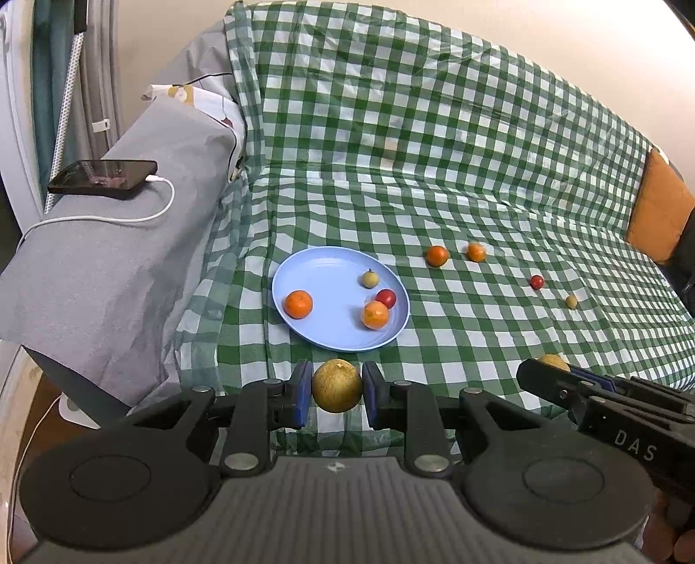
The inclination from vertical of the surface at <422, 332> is 90°.
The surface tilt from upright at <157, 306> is 1°.
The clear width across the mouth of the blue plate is 7.2 in.
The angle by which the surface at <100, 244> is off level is 22°.
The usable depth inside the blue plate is 0.7 in.
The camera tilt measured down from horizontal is 45°.
